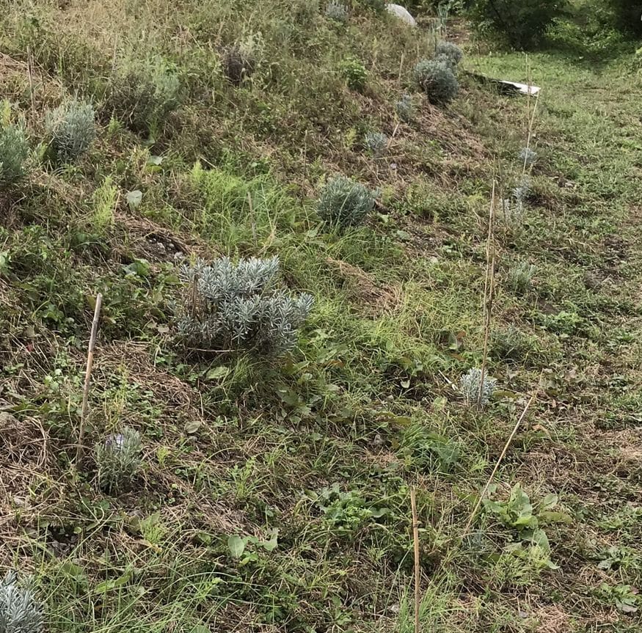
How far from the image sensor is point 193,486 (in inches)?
102

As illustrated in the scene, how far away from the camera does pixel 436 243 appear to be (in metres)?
5.32

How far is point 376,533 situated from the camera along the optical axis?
2.71 metres

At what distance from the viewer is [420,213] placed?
223 inches

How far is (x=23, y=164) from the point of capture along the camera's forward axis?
3.46 metres

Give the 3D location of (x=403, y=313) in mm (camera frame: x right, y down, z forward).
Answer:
(482, -14, 4112)

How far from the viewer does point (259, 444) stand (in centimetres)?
294

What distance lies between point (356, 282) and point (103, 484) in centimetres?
233

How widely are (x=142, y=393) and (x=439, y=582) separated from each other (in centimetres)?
140

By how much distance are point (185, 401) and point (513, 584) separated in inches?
59.2

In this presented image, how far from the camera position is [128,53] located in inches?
201

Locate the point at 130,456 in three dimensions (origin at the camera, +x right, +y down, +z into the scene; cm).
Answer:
(-69, 51, 247)

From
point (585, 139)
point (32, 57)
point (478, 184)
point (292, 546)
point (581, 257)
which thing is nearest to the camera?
point (292, 546)

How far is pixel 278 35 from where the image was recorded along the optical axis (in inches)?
287

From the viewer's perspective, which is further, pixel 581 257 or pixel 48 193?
pixel 581 257

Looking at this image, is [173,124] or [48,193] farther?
[173,124]

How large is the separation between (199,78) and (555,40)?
36.7 feet

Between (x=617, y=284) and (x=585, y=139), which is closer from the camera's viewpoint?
(x=617, y=284)

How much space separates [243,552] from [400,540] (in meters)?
0.65

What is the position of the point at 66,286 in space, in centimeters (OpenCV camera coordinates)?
(-116, -14, 315)

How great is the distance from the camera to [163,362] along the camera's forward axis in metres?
3.11

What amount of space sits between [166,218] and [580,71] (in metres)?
10.9

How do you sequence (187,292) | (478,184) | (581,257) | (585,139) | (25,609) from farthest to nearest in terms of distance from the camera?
(585,139)
(478,184)
(581,257)
(187,292)
(25,609)
